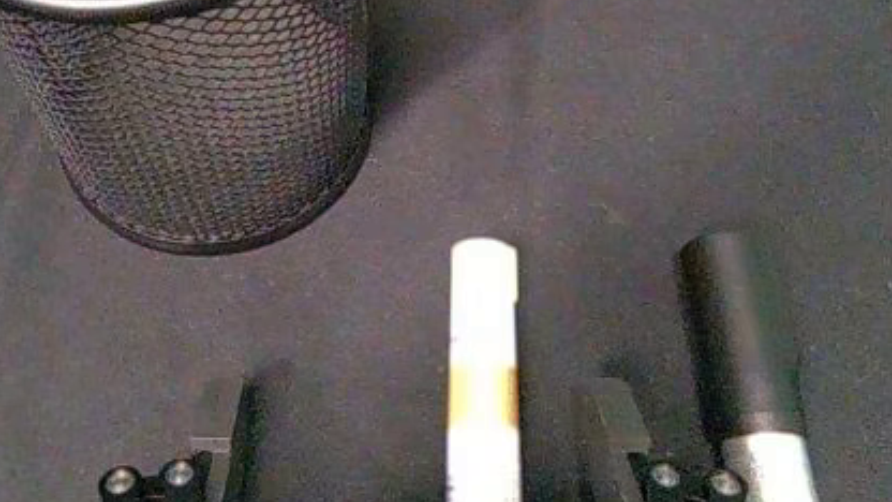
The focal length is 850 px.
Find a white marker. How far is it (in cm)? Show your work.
Location: (485, 352)
Edges: (447, 410), (517, 410)
Size in pixels = 517 - 447 = 70 px
Real size ~ 1.5 cm
Depth = focal length * real size / size in pixels = 850 * 1.5 / 70 = 18.2 cm
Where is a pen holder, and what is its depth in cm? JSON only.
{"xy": [125, 3], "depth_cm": 12.5}
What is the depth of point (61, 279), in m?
0.201
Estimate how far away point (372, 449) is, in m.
0.182
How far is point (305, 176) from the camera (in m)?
0.196
